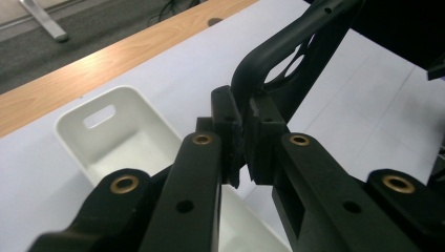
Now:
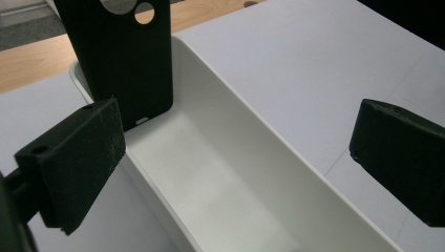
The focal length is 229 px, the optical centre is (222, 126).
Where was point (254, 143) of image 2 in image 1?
hidden
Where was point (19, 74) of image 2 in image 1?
[17, 113]
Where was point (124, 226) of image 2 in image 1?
hidden
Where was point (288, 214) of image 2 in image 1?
[225, 212]
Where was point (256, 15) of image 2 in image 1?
[216, 35]
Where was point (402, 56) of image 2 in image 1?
[348, 60]
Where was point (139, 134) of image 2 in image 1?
[115, 158]
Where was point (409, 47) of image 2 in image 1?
[356, 51]
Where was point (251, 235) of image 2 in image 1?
hidden
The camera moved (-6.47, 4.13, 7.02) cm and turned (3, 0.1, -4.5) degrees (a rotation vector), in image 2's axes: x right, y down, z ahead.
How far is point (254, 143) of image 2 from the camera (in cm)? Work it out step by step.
Match in image 1: hidden, so can't triangulate
Depth by eye ~ 19.4 cm
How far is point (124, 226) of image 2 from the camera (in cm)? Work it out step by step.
Match in image 1: hidden, so can't triangulate
Depth by eye ~ 19.8 cm
